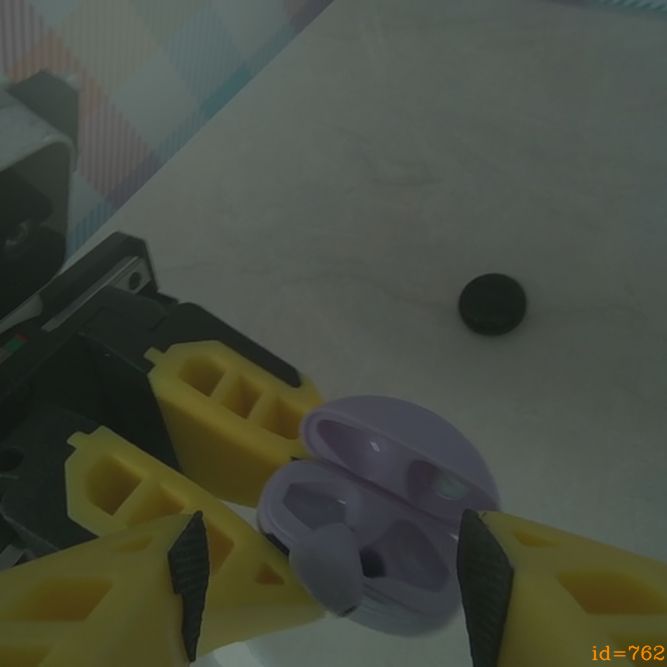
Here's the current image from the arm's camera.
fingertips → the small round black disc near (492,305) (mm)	326
